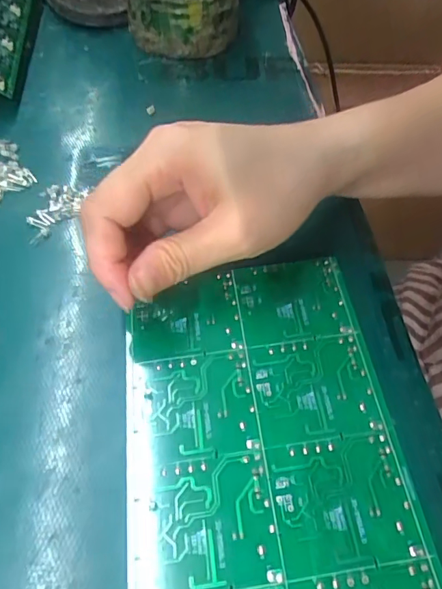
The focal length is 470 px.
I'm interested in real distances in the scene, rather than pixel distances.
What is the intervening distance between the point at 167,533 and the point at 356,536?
6.8 centimetres

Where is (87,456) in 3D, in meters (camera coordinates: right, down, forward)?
(-0.054, 0.066, 0.193)

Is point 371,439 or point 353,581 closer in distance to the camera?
point 353,581

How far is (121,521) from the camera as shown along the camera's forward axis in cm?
18.0

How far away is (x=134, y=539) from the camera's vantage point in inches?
6.74

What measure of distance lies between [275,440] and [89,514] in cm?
7.7

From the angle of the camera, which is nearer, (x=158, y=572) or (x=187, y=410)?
(x=158, y=572)

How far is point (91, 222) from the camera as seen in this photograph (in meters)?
0.18

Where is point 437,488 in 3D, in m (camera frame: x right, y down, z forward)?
(0.088, 0.079, 0.187)

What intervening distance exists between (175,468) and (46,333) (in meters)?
0.09

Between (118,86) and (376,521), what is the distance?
31.9 cm

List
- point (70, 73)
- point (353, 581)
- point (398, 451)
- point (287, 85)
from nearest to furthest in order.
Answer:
point (353, 581), point (398, 451), point (70, 73), point (287, 85)

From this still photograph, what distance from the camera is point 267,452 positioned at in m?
0.19

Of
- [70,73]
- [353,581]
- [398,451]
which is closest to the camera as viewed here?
[353,581]

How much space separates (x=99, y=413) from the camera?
0.20 meters

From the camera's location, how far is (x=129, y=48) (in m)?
0.36

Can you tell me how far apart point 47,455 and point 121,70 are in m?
0.28

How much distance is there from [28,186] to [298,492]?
0.22 metres

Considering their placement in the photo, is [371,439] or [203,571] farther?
[371,439]

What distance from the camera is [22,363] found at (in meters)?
0.22

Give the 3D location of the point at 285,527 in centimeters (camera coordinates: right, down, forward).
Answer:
(2.4, 8.5, 17.0)

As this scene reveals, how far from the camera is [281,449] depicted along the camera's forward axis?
186 millimetres

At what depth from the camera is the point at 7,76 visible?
1.032 feet
